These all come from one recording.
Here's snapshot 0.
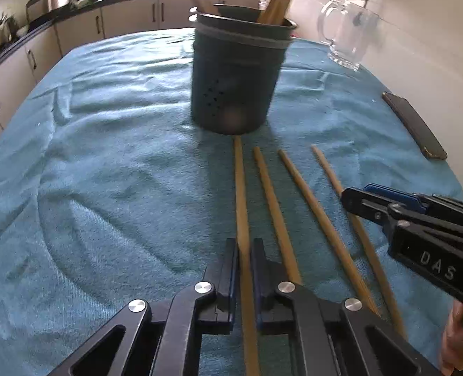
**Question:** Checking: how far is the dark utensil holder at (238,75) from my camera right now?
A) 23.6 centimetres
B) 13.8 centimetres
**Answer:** B)

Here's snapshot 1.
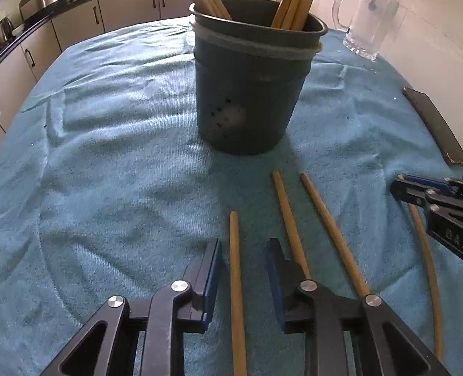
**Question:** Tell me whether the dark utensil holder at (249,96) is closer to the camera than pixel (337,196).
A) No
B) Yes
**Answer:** B)

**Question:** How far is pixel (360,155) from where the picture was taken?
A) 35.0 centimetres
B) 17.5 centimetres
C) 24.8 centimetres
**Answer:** B)

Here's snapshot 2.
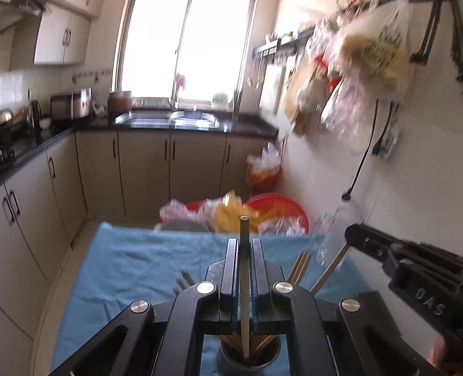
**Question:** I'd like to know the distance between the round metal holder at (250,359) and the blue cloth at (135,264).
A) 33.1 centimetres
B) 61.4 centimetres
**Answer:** A)

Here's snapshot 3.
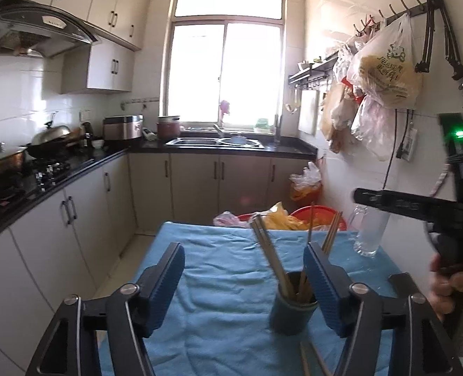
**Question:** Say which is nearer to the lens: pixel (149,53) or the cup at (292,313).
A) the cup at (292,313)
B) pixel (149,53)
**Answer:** A)

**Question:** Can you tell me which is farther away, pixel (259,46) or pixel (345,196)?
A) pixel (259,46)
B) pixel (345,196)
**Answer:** A)

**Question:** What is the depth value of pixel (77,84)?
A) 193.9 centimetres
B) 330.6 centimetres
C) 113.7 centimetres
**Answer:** C)

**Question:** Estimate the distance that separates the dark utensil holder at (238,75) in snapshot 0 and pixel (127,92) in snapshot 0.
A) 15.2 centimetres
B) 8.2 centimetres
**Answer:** A)

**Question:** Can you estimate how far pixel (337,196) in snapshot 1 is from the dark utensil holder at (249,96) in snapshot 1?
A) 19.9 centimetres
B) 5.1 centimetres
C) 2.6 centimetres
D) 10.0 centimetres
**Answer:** D)

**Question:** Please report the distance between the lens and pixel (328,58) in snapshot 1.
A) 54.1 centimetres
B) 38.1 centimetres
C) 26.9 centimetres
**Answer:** C)

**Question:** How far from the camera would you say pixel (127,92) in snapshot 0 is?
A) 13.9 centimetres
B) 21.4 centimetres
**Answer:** B)

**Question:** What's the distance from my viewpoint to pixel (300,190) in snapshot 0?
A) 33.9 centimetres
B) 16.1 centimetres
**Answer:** B)

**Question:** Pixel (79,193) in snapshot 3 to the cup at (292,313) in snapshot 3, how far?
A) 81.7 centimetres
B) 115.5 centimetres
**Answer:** B)

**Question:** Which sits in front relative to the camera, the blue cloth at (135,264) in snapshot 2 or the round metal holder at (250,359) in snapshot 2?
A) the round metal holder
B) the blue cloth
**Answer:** A)

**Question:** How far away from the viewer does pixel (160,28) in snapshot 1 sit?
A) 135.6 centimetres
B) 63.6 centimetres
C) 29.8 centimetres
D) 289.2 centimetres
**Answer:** C)

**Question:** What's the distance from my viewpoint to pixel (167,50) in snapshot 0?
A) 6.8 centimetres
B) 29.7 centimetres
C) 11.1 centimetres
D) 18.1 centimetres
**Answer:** B)

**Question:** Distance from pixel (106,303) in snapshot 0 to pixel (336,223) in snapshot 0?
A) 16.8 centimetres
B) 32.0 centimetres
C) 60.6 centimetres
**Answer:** A)

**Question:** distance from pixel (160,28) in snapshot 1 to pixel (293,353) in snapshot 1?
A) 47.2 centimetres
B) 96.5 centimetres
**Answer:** A)

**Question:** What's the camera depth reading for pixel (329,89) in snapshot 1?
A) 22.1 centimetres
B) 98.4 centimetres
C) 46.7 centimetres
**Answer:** A)

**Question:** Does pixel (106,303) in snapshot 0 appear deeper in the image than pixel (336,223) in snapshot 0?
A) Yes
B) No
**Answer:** B)

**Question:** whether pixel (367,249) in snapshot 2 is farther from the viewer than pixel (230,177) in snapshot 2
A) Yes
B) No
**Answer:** B)

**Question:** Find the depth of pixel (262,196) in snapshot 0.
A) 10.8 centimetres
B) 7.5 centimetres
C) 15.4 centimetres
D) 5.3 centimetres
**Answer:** C)

